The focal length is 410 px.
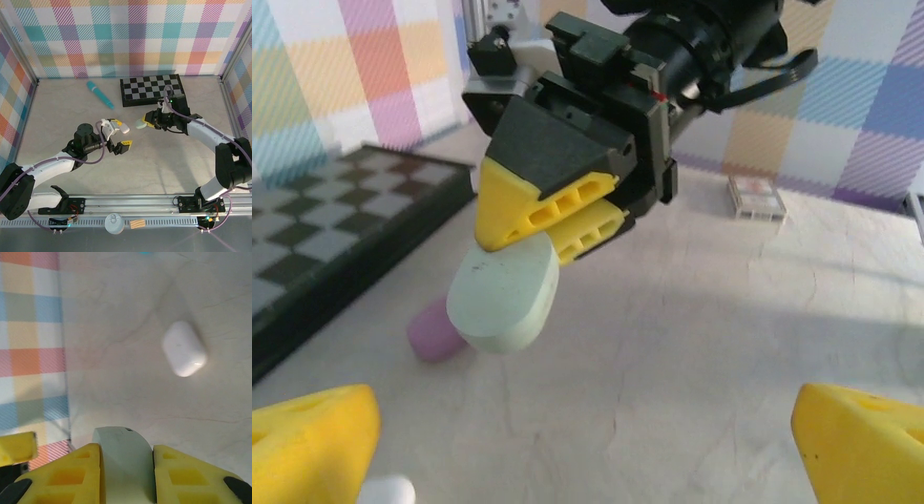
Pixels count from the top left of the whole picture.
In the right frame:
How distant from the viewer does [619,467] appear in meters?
0.266

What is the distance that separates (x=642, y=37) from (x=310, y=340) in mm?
342

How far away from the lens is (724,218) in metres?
0.516

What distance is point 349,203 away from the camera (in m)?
0.439

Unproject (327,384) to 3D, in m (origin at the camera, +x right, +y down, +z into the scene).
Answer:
(-0.192, 0.099, 0.307)

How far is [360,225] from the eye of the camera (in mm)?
407

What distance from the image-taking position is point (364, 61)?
1.897 ft

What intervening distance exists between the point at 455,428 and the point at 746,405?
21.0cm

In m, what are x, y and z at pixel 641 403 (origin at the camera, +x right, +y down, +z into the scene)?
(0.044, 0.110, 0.304)

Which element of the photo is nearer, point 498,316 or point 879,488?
point 879,488

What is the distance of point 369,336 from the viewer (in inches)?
13.64

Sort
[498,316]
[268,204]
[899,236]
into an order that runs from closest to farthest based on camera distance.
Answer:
[498,316] < [268,204] < [899,236]

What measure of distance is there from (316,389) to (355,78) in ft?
1.495

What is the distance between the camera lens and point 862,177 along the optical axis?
607 mm

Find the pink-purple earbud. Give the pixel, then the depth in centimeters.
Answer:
(433, 334), 31.9 centimeters

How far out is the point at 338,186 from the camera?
46.6cm

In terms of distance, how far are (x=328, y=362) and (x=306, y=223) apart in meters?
0.159

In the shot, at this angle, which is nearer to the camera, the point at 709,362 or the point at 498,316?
the point at 498,316
